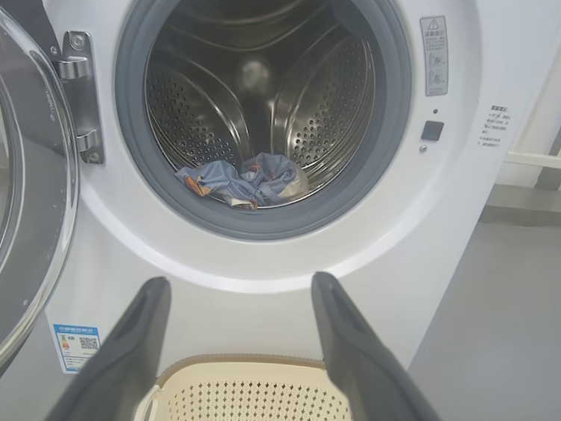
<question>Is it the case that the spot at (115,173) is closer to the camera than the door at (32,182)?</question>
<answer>No.</answer>
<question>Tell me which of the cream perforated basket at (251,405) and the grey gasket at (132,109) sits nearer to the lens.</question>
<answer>The grey gasket.</answer>
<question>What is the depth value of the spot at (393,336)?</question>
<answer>~57.2 centimeters.</answer>
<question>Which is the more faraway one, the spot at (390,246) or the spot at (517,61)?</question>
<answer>The spot at (390,246).</answer>
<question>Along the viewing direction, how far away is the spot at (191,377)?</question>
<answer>~48.2 centimeters.</answer>
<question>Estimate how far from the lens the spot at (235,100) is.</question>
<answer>~74.6 centimeters.</answer>
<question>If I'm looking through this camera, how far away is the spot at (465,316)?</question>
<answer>~88.4 centimeters.</answer>
